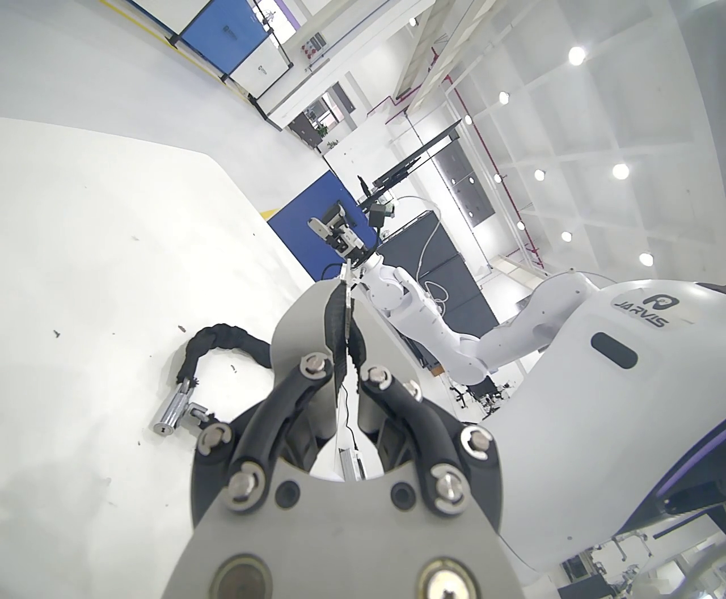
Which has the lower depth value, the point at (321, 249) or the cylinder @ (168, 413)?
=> the cylinder @ (168, 413)
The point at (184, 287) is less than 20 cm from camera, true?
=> nope
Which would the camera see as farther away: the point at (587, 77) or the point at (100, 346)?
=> the point at (587, 77)
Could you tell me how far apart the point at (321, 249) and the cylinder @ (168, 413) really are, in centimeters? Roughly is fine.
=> 106 cm
